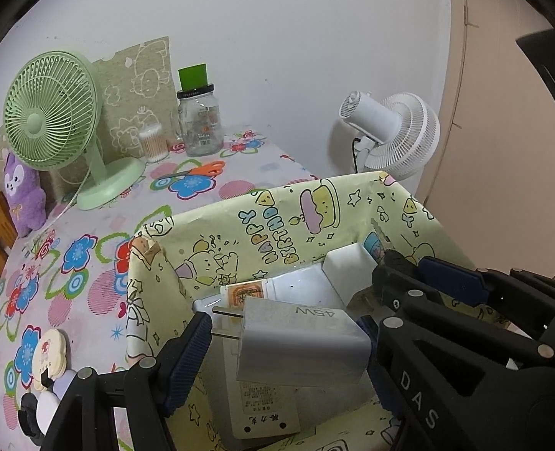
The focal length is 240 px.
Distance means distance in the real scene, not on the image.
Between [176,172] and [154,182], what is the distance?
0.045 m

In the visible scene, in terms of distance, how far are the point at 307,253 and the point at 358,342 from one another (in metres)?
0.117

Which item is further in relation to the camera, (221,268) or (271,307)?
(221,268)

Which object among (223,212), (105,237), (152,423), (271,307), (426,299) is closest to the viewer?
(152,423)

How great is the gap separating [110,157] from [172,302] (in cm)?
51.4

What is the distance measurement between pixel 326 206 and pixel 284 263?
0.059 meters

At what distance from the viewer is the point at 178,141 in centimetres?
51.7

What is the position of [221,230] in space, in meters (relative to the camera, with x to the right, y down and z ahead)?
(-0.037, 0.003, 0.154)

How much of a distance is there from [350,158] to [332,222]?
711 millimetres

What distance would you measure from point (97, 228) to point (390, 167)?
0.658 meters

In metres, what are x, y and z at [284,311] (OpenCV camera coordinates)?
(0.003, 0.038, 0.100)

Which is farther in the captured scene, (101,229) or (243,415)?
(101,229)

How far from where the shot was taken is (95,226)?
30.7cm

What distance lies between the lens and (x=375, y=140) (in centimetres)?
58.6

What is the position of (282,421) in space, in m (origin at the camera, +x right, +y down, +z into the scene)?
(0.002, 0.118, 0.107)

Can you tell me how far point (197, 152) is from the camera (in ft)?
1.427

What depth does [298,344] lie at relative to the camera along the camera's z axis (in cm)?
8.0

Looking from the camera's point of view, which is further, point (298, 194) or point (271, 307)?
point (298, 194)

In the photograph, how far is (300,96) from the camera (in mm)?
594

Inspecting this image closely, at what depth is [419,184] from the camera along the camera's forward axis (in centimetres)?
105.5

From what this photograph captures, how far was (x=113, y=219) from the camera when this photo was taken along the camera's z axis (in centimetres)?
31.4

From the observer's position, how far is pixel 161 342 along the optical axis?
0.100 meters

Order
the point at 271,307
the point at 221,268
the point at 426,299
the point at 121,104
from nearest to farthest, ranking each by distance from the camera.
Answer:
the point at 426,299, the point at 271,307, the point at 221,268, the point at 121,104
